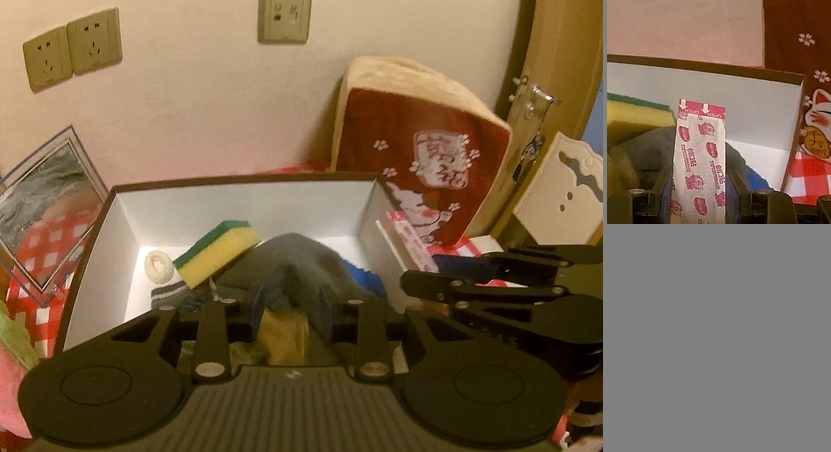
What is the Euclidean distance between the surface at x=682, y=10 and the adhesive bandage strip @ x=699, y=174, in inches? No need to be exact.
16 inches
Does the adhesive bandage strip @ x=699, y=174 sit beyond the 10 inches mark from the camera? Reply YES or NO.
NO
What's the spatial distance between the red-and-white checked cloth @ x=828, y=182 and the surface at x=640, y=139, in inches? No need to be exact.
9 inches
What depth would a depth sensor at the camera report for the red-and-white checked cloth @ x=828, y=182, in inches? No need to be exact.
13 inches
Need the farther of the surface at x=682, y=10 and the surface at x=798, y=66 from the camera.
the surface at x=682, y=10
